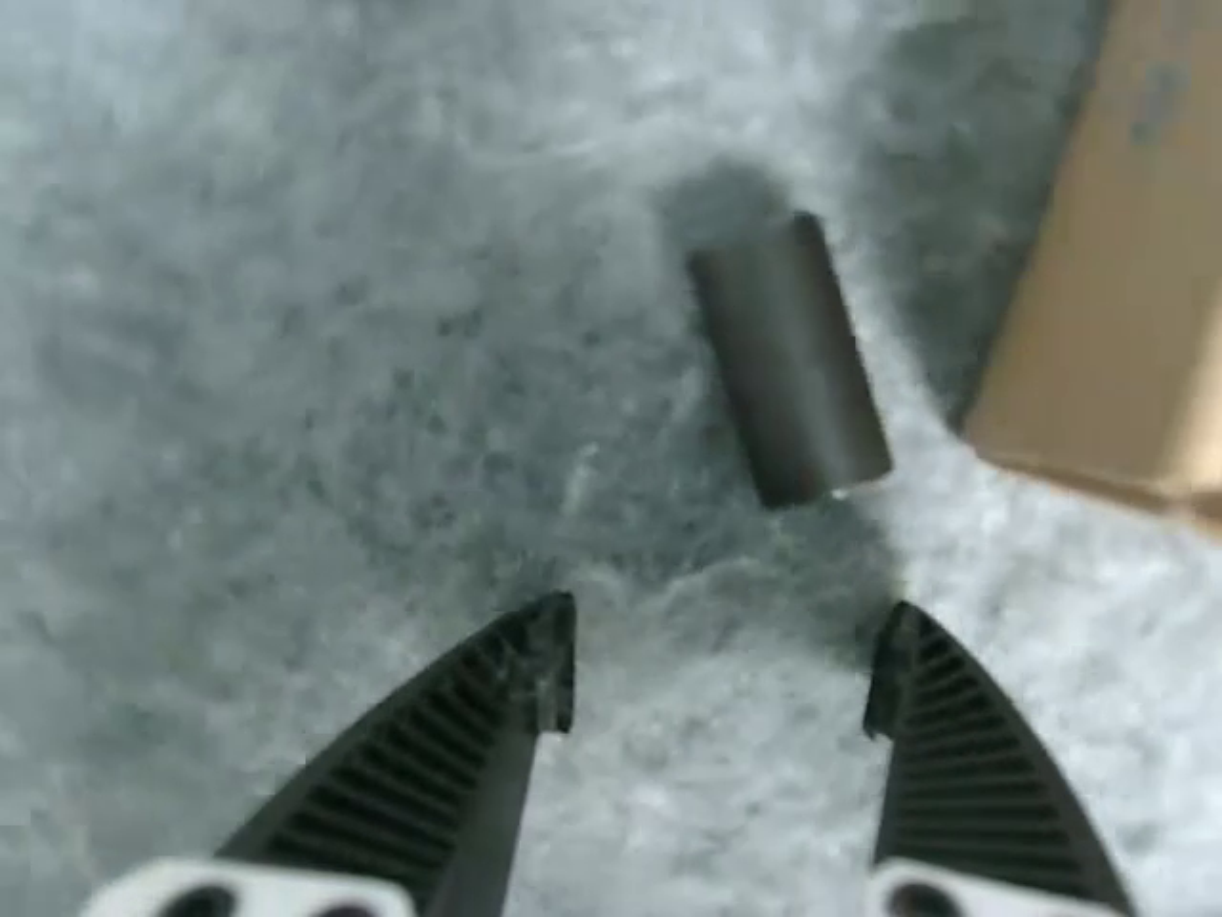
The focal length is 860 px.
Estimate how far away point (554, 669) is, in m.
0.108
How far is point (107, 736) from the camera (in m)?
0.129
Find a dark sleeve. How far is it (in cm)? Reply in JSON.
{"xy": [787, 356], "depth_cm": 10.7}
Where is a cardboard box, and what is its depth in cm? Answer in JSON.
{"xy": [1127, 287], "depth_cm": 8.7}
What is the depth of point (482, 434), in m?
0.122
